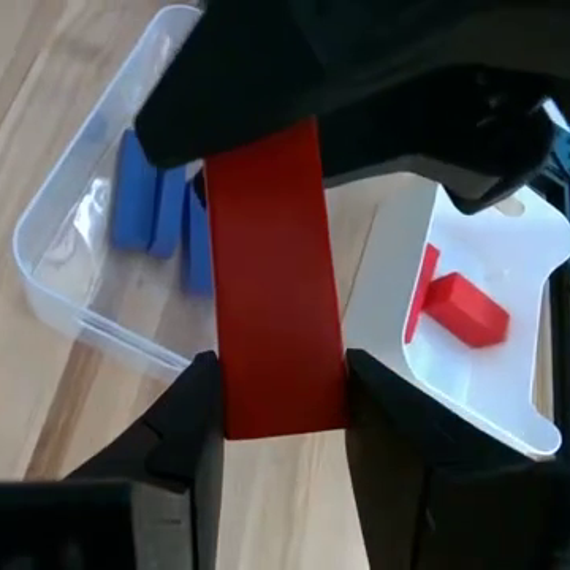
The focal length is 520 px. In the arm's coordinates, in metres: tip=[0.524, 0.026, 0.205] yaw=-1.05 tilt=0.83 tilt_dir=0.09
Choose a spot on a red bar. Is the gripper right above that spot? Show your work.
Red bar: at (266, 301)
Going straight down, the gripper lands at: (280, 374)
Offset right in the image ≈ -0.008 m
Offset up in the image ≈ 0.012 m
Image right, in the arm's axes = (cos(yaw), sin(yaw)) = (cos(-1.05), sin(-1.05)) = (0.498, -0.867)
Image up, in the arm's axes = (-sin(yaw), cos(yaw)) = (0.867, 0.498)
Move = offset right × image right + offset up × image up = -0.008 × (0.498, -0.867) + 0.012 × (0.867, 0.498) = (0.006, 0.013) m
Target = tip + move = (0.524, 0.026) + (0.006, 0.013) = (0.530, 0.039) m
Distance to move = √(0.006² + 0.013²) = 0.014 m
Lined up (within 0.02 m)? 0.014 < 0.02, so yes
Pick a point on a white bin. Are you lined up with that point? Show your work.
White bin: at (505, 388)
Going straight down, the gripper lands at: (280, 374)
Offset right in the image ≈ 0.291 m
Offset up in the image ≈ 0.047 m (measured in the arm's xy plane; from this camera angle, the point appears below the landing spot)
Image right, in the arm's axes = (cos(yaw), sin(yaw)) = (cos(-1.05), sin(-1.05)) = (0.498, -0.867)
Image up, in the arm's axes = (-sin(yaw), cos(yaw)) = (0.867, 0.498)
Move = offset right × image right + offset up × image up = 0.291 × (0.498, -0.867) + 0.047 × (0.867, 0.498) = (0.186, -0.229) m
Target = tip + move = (0.524, 0.026) + (0.186, -0.229) = (0.710, -0.203) m
Distance to move = √(0.186² + (-0.229)²) = 0.295 m
Lined up (within 0.02 m)? 0.295 ≥ 0.02, so no
